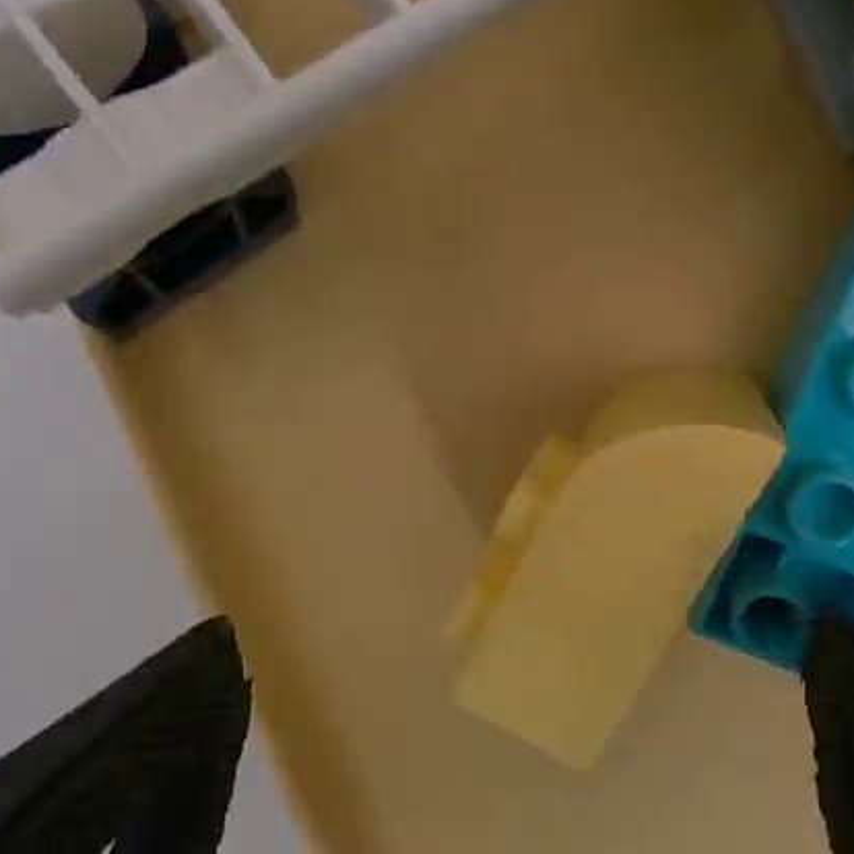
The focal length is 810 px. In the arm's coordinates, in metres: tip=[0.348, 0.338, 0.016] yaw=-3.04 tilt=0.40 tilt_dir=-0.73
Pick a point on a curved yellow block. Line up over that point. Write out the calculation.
Curved yellow block: at (613, 576)
Spot straight below the gripper: (539, 635)
Error right in the picture ≈ 0.010 m
Error up in the picture ≈ 0.009 m
Picture right, in the arm's axes = (cos(yaw), sin(yaw)) = (cos(-3.04), sin(-3.04)) = (-0.995, -0.101)
Picture up, in the arm's axes = (-sin(yaw), cos(yaw)) = (0.101, -0.995)
Move = error right · picture right + error up · picture up = 0.010 · (-0.995, -0.101) + 0.009 · (0.101, -0.995) = (-0.009, -0.010) m
Target = tip + move = (0.348, 0.338) + (-0.009, -0.010) = (0.339, 0.328) m
Distance to move = √((-0.009)² + (-0.010)²) = 0.013 m
Lined up to begin with (within 0.02 m)? 0.013 < 0.02, so yes
